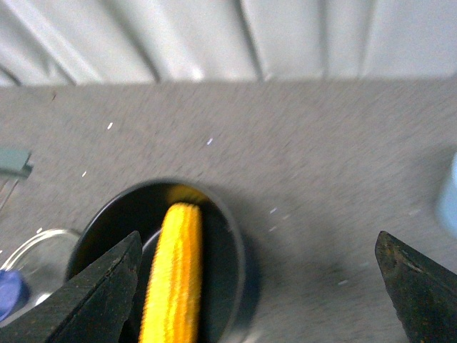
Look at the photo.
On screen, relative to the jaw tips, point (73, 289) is lower.
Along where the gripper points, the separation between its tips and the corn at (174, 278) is 11.3 centimeters.
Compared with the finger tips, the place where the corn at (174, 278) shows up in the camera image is lower.
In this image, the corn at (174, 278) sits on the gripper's left.
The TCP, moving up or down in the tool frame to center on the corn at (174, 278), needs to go 15.6 centimeters down.
